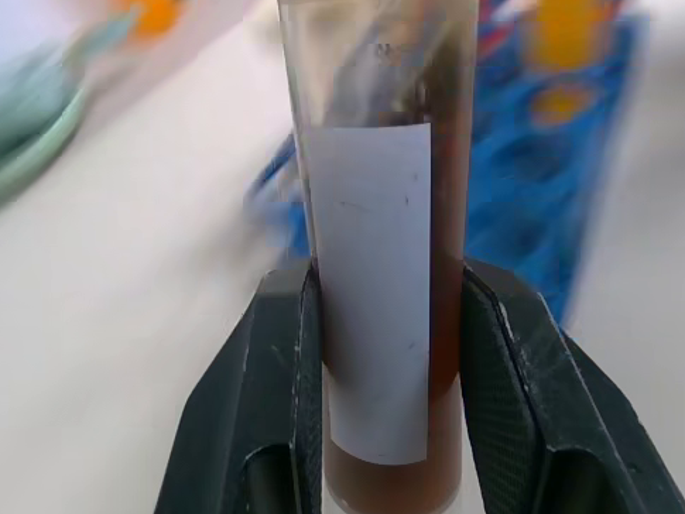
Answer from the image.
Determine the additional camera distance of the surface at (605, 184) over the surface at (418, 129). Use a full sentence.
How much farther the surface at (605, 184) is than the surface at (418, 129) from the camera: 17.4 cm.

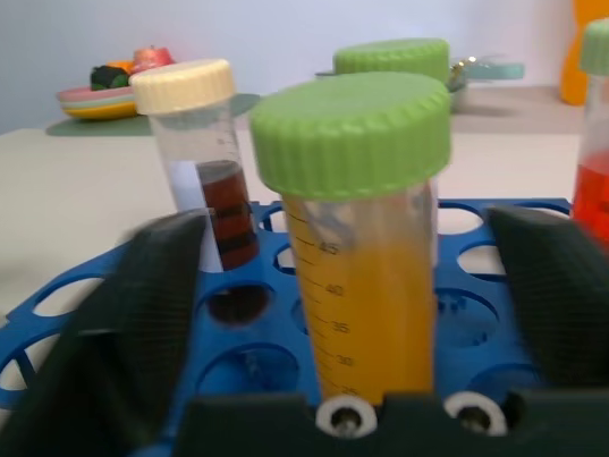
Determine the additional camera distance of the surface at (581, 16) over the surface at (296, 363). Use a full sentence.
How much farther the surface at (581, 16) is than the surface at (296, 363) from the camera: 29.5 cm.

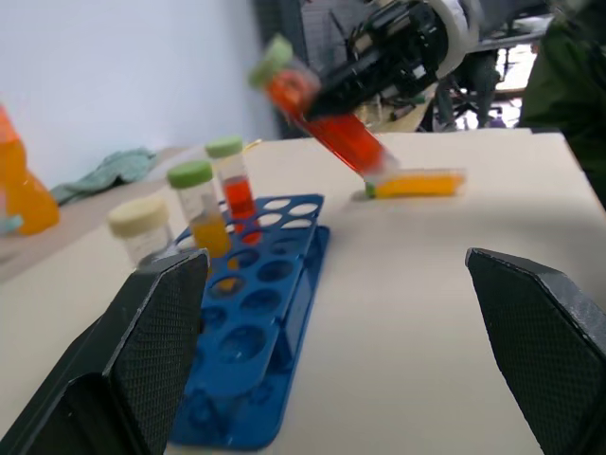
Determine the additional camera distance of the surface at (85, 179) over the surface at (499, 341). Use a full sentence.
How much farther the surface at (85, 179) is than the surface at (499, 341) from the camera: 60.0 cm.

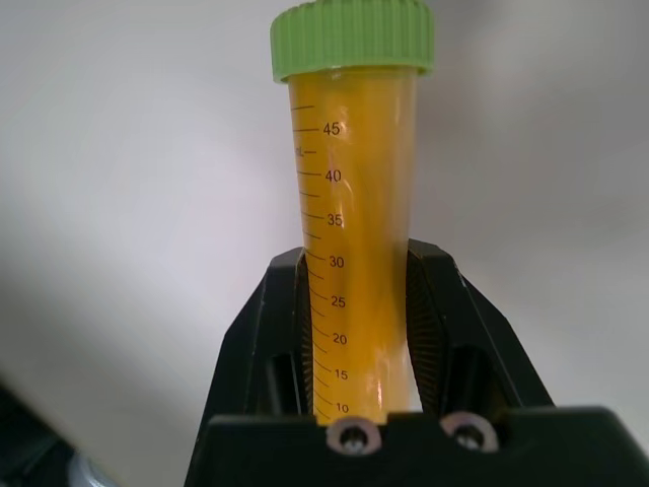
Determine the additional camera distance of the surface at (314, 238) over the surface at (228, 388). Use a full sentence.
How much farther the surface at (314, 238) is than the surface at (228, 388) from the camera: 2.9 cm.

